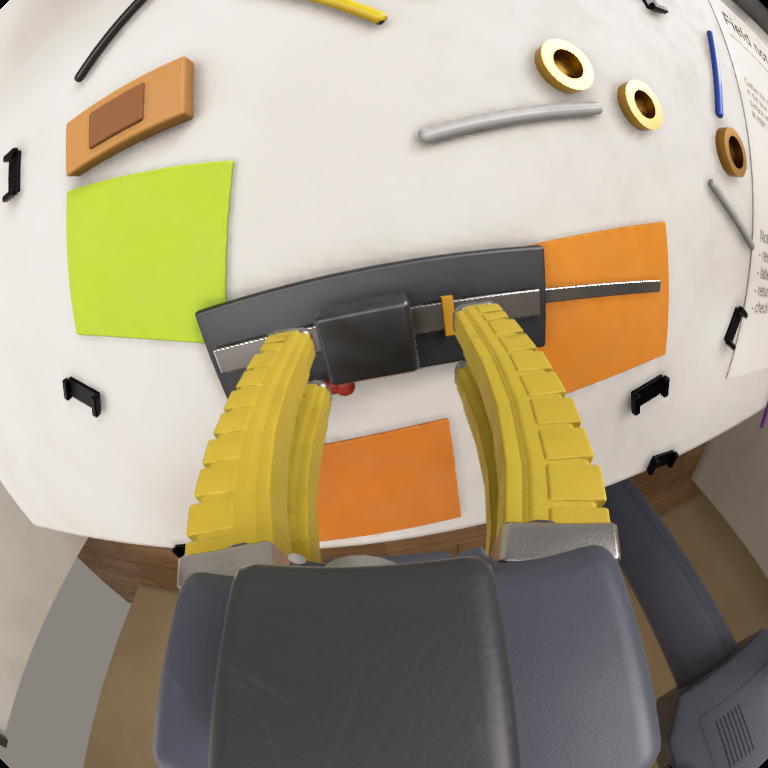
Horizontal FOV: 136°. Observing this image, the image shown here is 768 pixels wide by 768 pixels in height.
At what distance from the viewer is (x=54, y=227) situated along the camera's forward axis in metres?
0.163

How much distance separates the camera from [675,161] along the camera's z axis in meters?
0.161

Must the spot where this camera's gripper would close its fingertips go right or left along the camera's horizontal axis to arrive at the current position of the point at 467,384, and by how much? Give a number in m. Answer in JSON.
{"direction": "right", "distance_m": 0.035}

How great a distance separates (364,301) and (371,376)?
45mm

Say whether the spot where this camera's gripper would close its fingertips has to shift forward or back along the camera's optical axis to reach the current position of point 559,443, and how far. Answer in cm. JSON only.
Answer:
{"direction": "back", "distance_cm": 7.8}

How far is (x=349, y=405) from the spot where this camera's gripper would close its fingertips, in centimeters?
12.5

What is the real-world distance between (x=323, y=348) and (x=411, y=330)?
0.171 feet

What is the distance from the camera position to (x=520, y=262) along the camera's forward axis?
0.202 metres

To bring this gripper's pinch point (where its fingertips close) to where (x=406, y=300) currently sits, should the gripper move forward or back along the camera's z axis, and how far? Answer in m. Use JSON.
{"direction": "forward", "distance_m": 0.030}

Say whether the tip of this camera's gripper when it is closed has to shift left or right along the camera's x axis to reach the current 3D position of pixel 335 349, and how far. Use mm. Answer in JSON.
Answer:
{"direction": "left", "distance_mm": 30}

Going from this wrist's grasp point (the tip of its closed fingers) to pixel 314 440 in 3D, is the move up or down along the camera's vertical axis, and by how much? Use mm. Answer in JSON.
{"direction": "down", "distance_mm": 33}

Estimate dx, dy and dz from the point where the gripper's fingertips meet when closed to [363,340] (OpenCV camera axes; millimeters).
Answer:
(-13, -15, 37)

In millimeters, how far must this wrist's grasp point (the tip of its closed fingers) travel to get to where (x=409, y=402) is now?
123

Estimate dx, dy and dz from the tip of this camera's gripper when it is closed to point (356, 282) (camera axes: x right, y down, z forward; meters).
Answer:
(-0.020, -0.057, 0.059)

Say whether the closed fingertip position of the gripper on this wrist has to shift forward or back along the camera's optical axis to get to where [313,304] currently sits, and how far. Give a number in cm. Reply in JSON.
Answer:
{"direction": "forward", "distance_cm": 6.4}

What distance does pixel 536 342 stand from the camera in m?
0.230

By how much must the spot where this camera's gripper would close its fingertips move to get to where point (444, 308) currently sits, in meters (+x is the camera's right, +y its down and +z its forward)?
(0.038, -0.039, 0.059)

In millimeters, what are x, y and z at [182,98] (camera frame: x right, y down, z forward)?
(-138, -195, 128)

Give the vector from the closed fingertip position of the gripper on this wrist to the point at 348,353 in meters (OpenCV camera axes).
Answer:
(-0.022, -0.008, 0.041)

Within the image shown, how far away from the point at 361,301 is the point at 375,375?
45mm
